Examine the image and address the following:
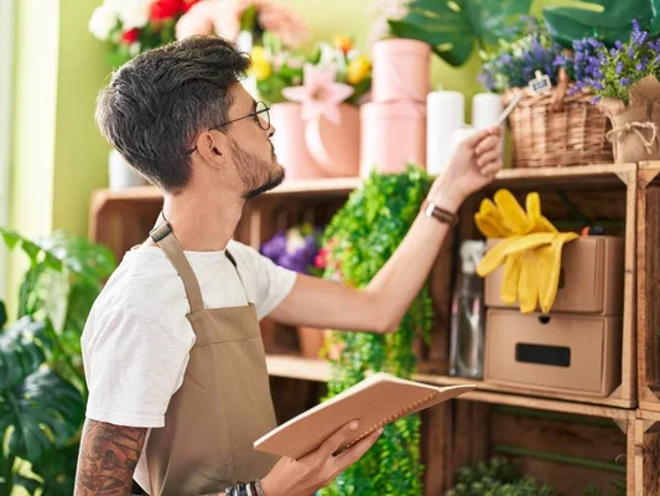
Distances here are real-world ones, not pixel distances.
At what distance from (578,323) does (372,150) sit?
0.67m

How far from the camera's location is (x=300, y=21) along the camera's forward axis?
2.49m

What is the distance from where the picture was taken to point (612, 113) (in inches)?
67.8

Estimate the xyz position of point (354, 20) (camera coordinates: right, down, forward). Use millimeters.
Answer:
(71, -656, 2531)

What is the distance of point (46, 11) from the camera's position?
2.78 m

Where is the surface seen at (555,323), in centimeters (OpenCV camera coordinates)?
(46, 15, 178)

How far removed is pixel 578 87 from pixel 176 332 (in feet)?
3.03

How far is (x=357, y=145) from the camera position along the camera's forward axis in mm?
2294

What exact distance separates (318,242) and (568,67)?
0.84 meters

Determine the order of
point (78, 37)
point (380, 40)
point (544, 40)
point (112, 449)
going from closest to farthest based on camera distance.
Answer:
point (112, 449) → point (544, 40) → point (380, 40) → point (78, 37)

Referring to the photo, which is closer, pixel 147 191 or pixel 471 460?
pixel 471 460

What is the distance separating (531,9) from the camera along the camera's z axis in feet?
7.26

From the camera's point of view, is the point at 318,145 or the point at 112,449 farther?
the point at 318,145

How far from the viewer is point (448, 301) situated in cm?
204

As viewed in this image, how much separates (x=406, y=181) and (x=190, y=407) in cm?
74

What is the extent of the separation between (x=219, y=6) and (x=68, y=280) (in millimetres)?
966

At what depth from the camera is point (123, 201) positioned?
2.74 m

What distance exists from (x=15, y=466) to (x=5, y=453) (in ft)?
0.65

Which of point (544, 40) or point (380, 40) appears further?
point (380, 40)

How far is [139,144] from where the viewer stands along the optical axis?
1.60 metres

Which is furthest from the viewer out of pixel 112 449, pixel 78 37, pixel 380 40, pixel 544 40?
pixel 78 37

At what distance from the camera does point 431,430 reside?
204 centimetres

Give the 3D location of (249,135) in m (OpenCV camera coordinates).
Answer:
(-0.15, -0.21, 1.65)
